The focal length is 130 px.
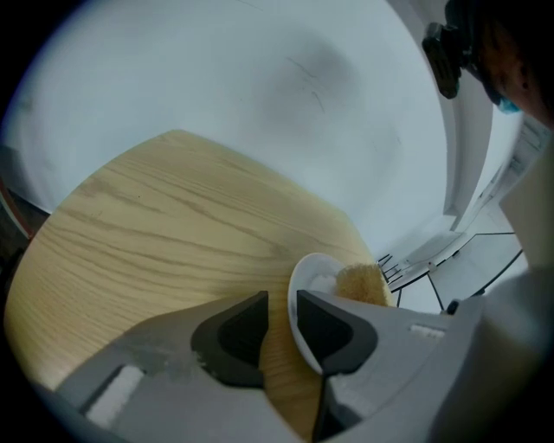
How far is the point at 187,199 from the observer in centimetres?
12.5

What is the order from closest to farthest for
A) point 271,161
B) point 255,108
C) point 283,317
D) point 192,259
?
point 192,259 → point 283,317 → point 255,108 → point 271,161

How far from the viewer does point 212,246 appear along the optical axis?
112mm

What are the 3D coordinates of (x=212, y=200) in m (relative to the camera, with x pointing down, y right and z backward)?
(-0.028, -0.080, -0.145)

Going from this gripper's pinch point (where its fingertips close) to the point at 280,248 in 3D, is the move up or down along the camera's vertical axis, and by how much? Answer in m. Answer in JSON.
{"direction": "up", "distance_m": 0.023}

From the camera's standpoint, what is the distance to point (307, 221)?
9.43 inches

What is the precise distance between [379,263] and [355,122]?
54.99 inches

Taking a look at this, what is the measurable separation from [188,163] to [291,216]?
0.182m

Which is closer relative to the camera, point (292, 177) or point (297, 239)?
point (297, 239)

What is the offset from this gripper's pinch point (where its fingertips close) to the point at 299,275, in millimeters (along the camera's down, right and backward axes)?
(3, 14, -26)

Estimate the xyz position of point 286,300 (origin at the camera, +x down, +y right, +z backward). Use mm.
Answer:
(83, 8, -129)

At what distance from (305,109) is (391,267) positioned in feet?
5.268

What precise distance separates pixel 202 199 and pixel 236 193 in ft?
0.168

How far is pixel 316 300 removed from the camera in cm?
7.6

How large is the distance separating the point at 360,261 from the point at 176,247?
326mm

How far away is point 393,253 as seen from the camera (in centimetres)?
106.3

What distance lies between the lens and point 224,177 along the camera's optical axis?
7.28 inches

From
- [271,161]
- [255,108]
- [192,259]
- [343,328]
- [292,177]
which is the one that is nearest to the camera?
[343,328]

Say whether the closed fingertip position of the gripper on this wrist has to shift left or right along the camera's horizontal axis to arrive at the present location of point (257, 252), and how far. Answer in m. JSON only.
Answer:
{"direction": "left", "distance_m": 0.032}

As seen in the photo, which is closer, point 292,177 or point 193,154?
point 193,154

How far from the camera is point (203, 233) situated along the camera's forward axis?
4.50 inches

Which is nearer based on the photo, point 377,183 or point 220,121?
point 220,121

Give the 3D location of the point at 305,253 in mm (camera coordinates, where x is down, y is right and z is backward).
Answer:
(41, 37, -179)

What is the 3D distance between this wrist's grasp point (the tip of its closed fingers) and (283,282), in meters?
0.023

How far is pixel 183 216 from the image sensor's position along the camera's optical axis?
0.111 metres

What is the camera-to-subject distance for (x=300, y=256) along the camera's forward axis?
6.66 inches

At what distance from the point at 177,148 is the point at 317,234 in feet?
0.928
